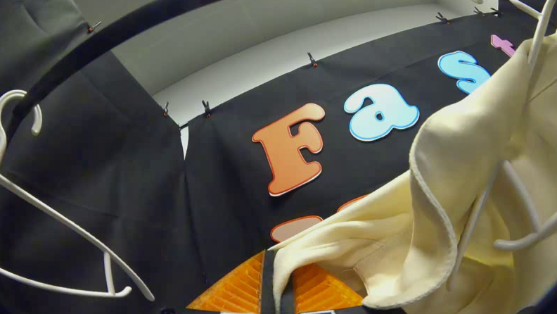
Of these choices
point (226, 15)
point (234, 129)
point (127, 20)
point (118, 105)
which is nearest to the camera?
point (127, 20)

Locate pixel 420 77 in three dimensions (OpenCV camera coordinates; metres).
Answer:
(0.501, -0.309, 0.628)

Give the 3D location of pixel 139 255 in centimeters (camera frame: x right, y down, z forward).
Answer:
(-37.7, 31.3, 47.7)

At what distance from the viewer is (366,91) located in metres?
0.709

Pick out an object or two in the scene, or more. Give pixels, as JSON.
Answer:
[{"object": "cream garment", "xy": [498, 185]}]

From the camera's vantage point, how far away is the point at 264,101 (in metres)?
0.908

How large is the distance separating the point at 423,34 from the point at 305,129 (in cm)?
71.6

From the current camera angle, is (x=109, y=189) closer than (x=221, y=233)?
Yes

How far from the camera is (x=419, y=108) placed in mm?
586

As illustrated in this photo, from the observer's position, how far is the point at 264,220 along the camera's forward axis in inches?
25.32

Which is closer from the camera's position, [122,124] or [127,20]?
[127,20]

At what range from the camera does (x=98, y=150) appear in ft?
1.671

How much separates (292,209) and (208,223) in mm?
296

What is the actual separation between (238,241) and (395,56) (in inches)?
37.37

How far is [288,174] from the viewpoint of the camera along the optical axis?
0.682 m

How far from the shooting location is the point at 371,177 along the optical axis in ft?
1.854

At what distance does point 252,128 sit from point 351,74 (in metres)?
0.460

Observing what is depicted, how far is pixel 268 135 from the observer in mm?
795
